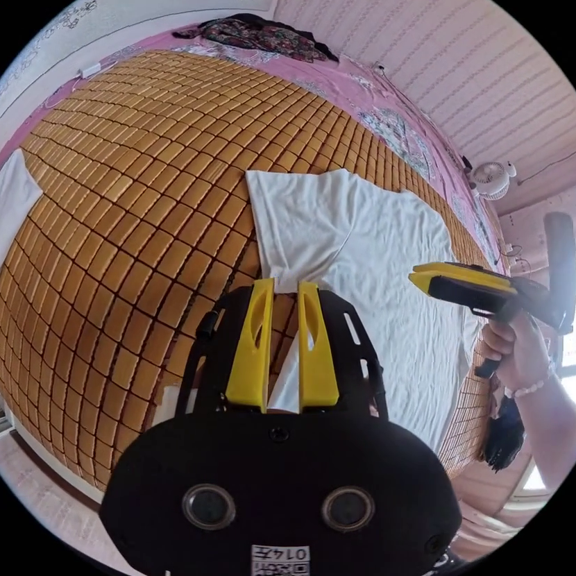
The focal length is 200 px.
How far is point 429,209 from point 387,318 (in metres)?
0.31

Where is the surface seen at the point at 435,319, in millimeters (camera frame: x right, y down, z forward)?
(303, 67, 333)

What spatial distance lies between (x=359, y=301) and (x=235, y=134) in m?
0.31

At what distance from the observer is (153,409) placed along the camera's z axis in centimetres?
14.9

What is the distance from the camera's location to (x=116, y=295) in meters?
0.15

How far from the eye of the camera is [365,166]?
1.105 feet

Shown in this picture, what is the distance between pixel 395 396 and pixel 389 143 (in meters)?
0.63

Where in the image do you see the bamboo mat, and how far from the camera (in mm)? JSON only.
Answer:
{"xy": [132, 218], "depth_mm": 173}

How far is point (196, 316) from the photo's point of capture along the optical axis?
182mm

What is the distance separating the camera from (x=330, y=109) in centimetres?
35.1

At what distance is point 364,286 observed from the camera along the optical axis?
268mm

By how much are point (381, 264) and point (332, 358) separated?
0.26 metres

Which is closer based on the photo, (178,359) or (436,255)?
(178,359)

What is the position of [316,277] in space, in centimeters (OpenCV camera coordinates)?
(3.5, -1.2, 23.9)

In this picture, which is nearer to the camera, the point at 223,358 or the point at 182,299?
the point at 223,358

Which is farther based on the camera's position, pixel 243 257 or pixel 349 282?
pixel 349 282

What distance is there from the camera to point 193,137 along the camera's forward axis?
0.22 meters

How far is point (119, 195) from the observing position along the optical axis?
0.17 m
